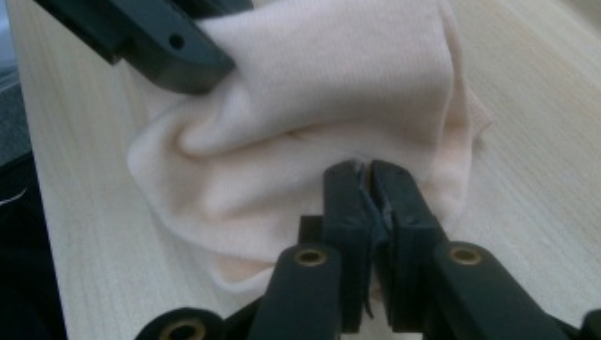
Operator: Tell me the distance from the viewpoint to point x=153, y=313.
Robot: about 12.5 cm
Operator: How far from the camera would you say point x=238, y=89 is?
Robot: about 8.7 cm
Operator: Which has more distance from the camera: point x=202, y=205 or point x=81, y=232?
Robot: point x=81, y=232
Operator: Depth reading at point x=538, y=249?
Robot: about 11.0 cm
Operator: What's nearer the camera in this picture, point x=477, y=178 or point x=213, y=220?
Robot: point x=213, y=220
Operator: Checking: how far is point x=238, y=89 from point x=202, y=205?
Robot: about 3.5 cm
